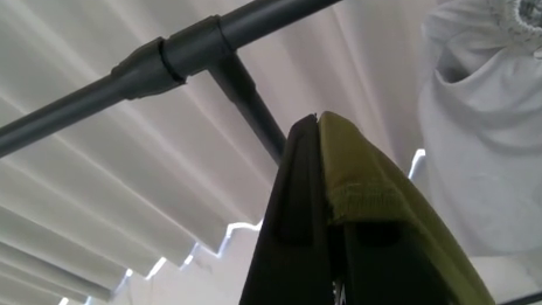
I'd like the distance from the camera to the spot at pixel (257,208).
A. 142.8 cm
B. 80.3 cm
A

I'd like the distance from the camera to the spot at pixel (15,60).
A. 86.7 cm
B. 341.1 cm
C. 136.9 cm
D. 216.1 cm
A

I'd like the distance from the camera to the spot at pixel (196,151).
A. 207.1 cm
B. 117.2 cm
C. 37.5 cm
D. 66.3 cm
B

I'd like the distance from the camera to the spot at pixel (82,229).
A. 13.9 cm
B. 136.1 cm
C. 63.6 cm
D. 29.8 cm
B

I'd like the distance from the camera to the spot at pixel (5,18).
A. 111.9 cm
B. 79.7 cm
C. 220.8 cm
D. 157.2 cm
B

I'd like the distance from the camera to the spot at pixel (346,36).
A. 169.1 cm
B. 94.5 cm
B

